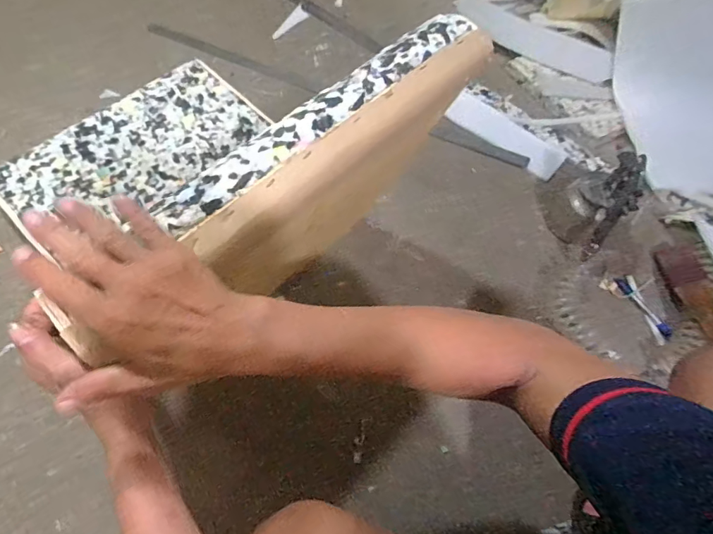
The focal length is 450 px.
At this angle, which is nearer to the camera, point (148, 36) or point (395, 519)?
point (395, 519)

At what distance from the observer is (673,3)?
0.997 metres

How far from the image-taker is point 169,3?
127.4cm

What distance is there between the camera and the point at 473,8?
1301mm

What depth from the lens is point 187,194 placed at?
356 millimetres

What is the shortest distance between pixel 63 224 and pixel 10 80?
45.80 inches

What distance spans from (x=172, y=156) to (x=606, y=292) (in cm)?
88.9

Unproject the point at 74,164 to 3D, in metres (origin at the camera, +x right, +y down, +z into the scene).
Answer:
(-0.535, -0.194, 0.814)

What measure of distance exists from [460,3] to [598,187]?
0.764m

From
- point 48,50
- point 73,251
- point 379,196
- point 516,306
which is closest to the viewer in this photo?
point 73,251

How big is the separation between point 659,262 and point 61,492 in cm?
114.3

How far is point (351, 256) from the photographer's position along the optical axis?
0.928 metres

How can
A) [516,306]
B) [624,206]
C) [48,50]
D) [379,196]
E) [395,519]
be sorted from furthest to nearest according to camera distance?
[48,50]
[379,196]
[516,306]
[624,206]
[395,519]

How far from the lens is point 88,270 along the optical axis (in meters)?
0.283

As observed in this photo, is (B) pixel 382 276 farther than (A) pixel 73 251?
Yes

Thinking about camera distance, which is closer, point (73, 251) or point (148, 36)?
point (73, 251)

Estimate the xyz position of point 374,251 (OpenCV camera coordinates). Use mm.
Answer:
(33, -32, 927)

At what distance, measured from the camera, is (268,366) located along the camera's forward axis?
0.311 metres

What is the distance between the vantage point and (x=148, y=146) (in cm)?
85.4

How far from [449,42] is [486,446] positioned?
620mm

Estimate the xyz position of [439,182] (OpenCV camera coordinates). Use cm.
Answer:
(18.0, -18.8, 102.8)

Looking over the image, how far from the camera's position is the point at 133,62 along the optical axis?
115.3 centimetres

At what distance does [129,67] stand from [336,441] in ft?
3.503
